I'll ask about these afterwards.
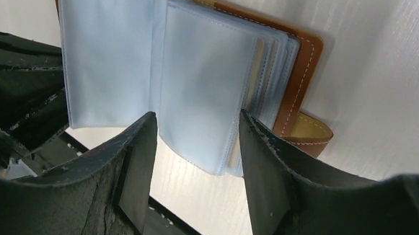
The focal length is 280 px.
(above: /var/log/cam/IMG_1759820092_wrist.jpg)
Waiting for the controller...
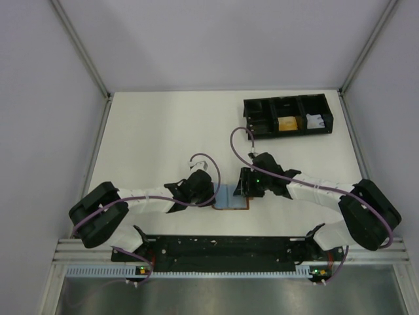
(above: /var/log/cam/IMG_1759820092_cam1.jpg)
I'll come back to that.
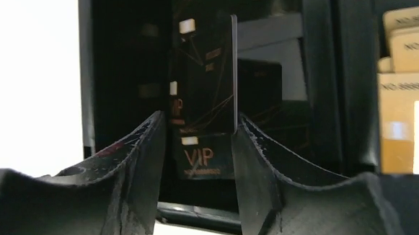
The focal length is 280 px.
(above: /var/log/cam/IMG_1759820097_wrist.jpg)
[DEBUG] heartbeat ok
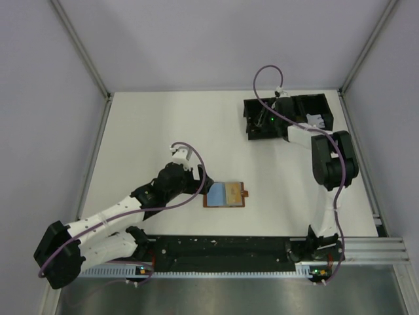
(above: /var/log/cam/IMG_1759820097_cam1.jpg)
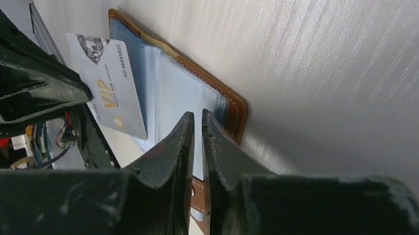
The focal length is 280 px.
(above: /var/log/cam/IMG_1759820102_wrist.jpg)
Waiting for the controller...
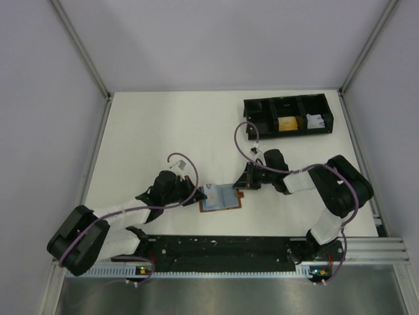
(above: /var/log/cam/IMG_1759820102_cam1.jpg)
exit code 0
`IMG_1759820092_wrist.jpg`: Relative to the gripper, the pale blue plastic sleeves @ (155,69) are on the left.
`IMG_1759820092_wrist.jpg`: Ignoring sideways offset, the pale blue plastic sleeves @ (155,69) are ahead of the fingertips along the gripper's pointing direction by 3.6 cm.
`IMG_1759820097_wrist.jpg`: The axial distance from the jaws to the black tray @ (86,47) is 2.3 cm.
